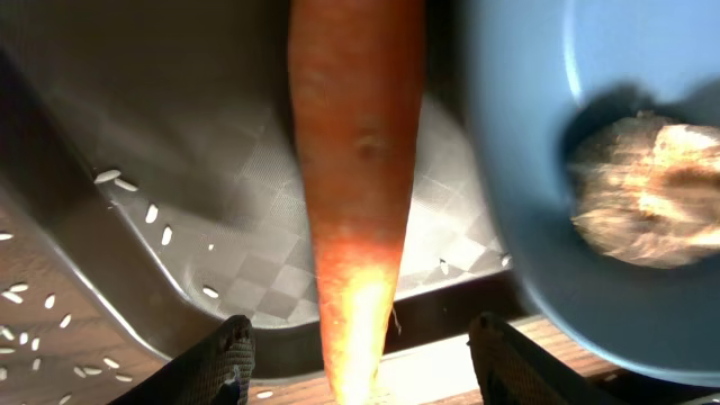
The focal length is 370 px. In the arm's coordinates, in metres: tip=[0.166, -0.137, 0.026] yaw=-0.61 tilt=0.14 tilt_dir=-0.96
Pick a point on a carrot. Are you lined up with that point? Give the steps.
Carrot: pixel (356, 37)
Going straight down, the gripper lands at: (355, 308)
Gap right in the picture ≈ 0.000 m
Gap up in the picture ≈ 0.070 m
Picture right, in the arm's axes = (cos(yaw), sin(yaw)) = (cos(-0.61), sin(-0.61)) = (0.820, -0.573)
Picture up, in the arm's axes = (-sin(yaw), cos(yaw)) = (0.573, 0.820)
Move = gap right × picture right + gap up × picture up = 0.000 × (0.820, -0.573) + 0.070 × (0.573, 0.820) = (0.040, 0.057) m
Goal = tip + move = (0.166, -0.137) + (0.040, 0.057) = (0.206, -0.080) m
Length of the move = √(0.040² + 0.057²) = 0.070 m
Lined up (within 0.02 m)? 0.070 ≥ 0.02, so no
